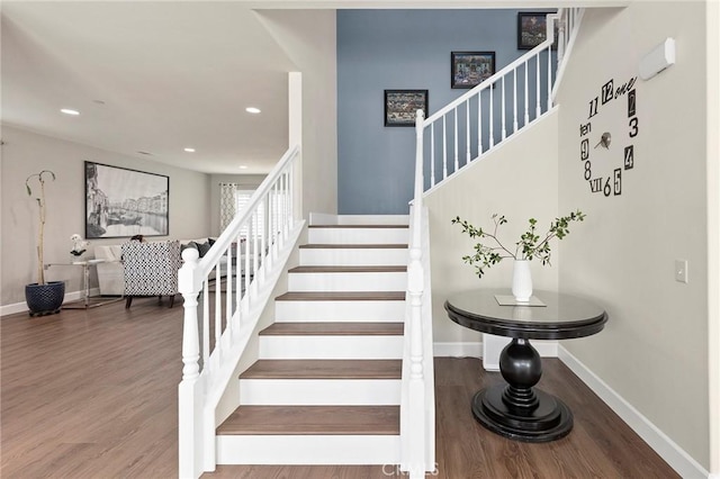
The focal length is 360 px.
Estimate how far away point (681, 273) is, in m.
1.78
